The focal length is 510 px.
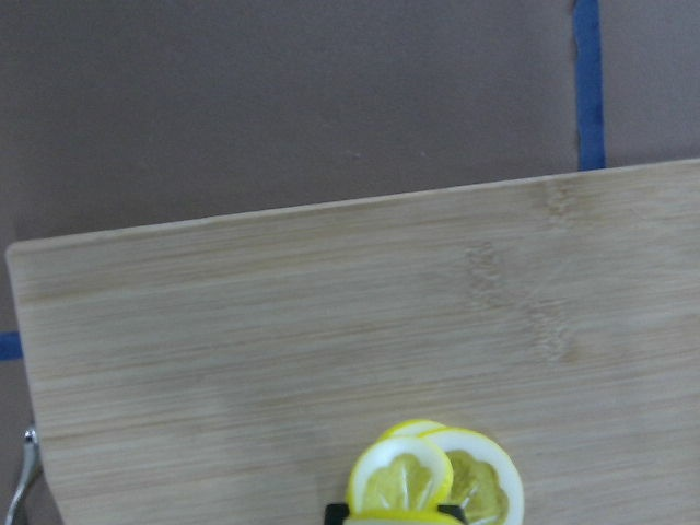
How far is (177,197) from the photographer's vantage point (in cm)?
18.5

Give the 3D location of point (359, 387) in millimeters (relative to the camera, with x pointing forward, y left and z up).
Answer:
(184, -3, -46)

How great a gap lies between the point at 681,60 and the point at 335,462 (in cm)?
20.0

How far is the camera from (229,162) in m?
0.18

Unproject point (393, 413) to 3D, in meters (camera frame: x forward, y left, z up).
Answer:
(0.185, -0.015, -0.056)

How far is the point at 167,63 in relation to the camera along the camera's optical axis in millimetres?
181

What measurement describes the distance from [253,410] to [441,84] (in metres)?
0.14

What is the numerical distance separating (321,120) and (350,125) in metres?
0.01

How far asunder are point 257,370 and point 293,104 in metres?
0.10

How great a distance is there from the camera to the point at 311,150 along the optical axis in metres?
0.19

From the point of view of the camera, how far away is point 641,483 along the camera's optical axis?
194mm

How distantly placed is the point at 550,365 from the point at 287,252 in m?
0.11

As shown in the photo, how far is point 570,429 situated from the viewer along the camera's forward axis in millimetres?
191

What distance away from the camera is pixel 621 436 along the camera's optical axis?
19.2 centimetres

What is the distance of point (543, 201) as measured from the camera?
0.18 meters

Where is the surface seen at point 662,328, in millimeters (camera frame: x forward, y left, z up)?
(189, -117, -25)

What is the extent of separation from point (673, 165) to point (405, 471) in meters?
0.14

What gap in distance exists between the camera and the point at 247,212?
187mm
